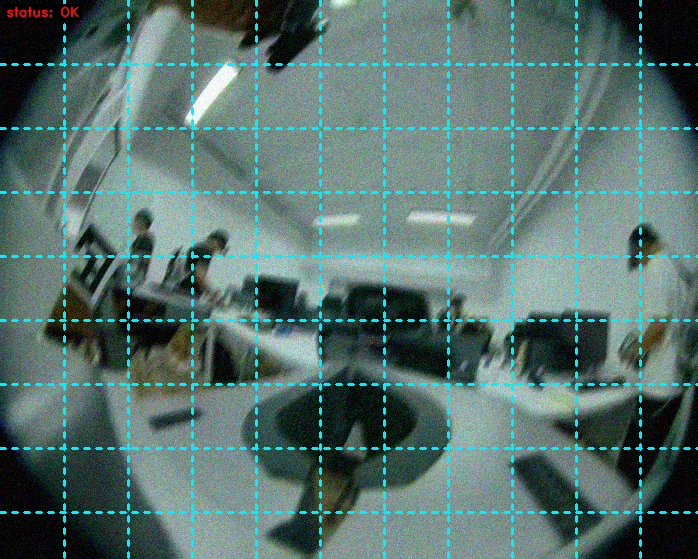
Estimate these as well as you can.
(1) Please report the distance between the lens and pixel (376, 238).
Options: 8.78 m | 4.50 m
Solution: 4.50 m
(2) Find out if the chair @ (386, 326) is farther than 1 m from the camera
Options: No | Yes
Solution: No
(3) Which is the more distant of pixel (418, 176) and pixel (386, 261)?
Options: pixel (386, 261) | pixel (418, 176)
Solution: pixel (386, 261)
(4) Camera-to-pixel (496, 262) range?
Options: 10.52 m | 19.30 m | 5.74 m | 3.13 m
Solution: 3.13 m
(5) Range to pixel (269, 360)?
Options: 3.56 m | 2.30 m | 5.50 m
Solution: 2.30 m
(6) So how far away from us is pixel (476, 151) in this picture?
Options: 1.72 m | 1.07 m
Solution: 1.72 m
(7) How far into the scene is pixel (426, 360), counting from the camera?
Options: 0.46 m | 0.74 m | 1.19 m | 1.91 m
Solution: 0.46 m
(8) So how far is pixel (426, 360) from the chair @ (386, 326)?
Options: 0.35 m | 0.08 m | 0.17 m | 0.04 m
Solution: 0.17 m
